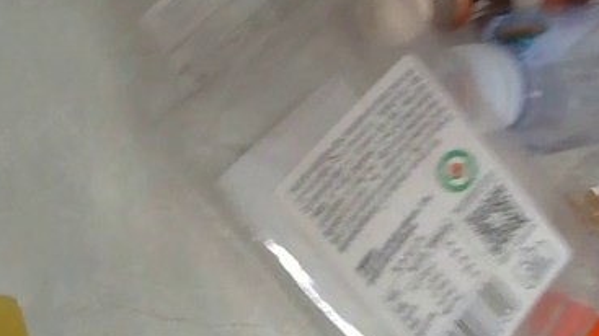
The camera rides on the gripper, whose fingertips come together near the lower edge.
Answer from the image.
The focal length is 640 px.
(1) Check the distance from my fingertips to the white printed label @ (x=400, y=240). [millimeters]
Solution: 89 mm
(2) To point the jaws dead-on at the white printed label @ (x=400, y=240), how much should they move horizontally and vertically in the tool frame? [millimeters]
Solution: right by 16 mm; down by 46 mm
